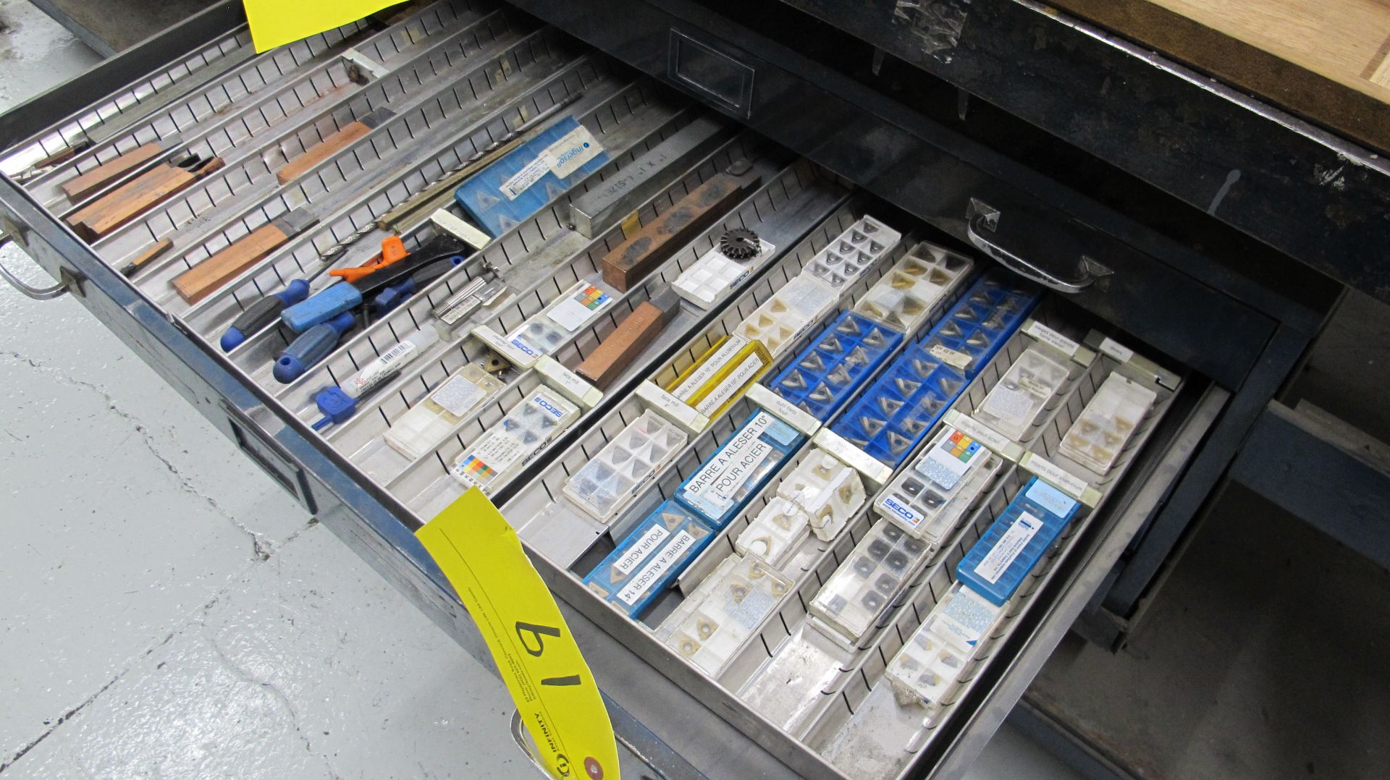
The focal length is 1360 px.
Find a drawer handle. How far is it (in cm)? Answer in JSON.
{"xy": [1022, 265], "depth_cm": 98.9}
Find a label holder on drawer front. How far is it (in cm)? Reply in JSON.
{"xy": [268, 456], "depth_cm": 97.9}
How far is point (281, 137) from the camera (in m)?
1.172
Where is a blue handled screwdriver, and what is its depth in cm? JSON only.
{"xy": [312, 348], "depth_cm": 102.0}
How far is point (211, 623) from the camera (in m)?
1.263
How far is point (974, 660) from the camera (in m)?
0.891
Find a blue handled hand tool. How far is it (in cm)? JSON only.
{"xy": [263, 313], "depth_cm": 103.9}
